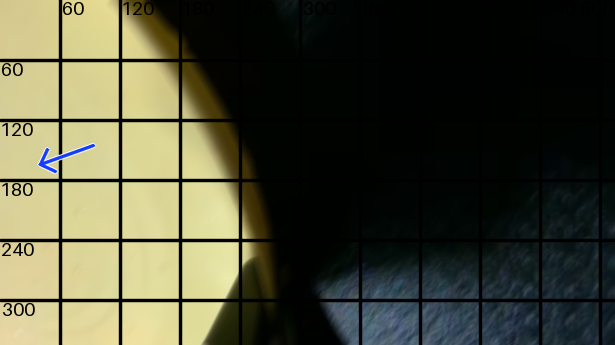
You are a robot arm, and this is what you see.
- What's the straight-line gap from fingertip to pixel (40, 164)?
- 8 cm
